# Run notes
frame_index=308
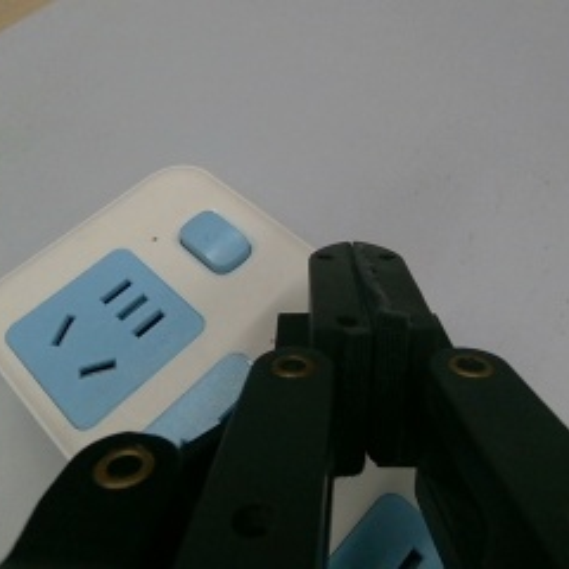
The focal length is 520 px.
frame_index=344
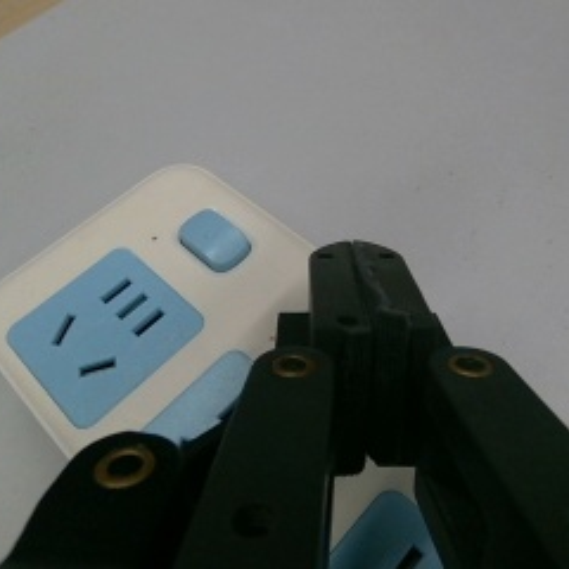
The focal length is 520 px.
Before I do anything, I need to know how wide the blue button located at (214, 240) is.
1.2 centimetres
